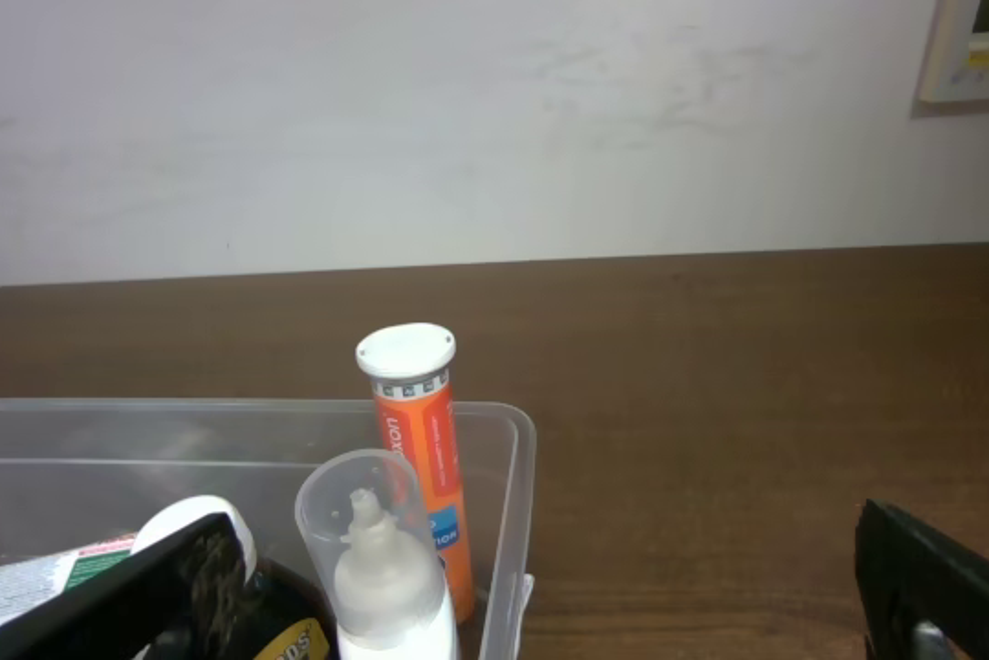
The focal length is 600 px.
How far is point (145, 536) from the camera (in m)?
0.175
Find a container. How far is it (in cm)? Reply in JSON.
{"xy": [63, 468], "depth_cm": 27.9}
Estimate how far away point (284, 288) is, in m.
0.608
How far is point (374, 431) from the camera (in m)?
0.252
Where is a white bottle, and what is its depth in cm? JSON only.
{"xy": [369, 541], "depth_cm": 14.7}
